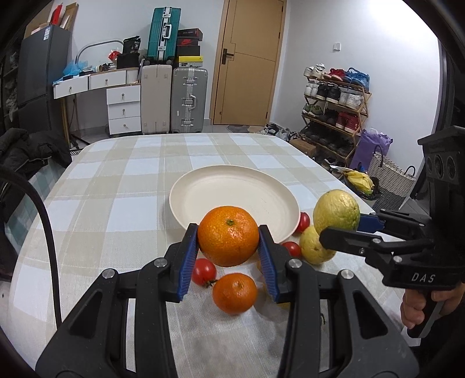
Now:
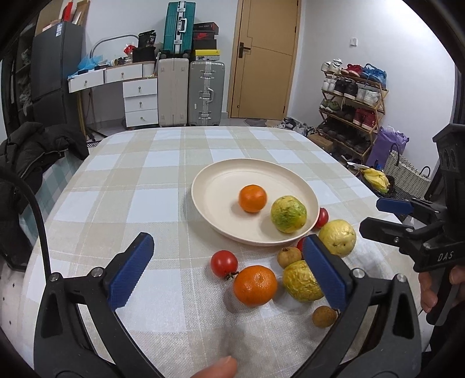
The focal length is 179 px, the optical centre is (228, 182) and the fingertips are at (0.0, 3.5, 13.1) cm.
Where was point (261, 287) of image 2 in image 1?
[240, 294]
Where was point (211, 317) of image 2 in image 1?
[192, 326]
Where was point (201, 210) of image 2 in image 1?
[179, 218]
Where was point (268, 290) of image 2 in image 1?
[248, 298]
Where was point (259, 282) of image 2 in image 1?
[238, 290]
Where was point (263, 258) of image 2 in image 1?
[243, 265]
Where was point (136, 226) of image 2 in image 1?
[116, 235]
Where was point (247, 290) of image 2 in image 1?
[226, 297]
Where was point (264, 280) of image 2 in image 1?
[243, 288]
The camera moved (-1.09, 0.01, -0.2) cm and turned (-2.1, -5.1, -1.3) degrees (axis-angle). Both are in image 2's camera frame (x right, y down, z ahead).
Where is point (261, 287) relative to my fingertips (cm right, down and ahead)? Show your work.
In image 1: (240, 294)
Lens distortion: too large to triangulate
Depth by eye ≈ 17.6 cm
Right of the camera ≈ 3.8 cm
Down from the camera ≈ 12.0 cm
From the fingertips = (right, down, depth) − fingertips = (3.8, 12.0, 17.6) − (0.0, 3.5, 13.1) = (3.8, 8.5, 4.5) cm
Between the fingers? no
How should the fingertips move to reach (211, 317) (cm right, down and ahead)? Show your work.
In image 1: (192, 326)
Lens distortion: too large to triangulate
Depth by eye ≈ 16.1 cm
Right of the camera ≈ -1.9 cm
Down from the camera ≈ 15.5 cm
From the fingertips = (right, down, depth) − fingertips = (-1.9, 15.5, 16.1) − (0.0, 3.5, 13.1) = (-1.9, 12.0, 3.0) cm
Between the fingers? no
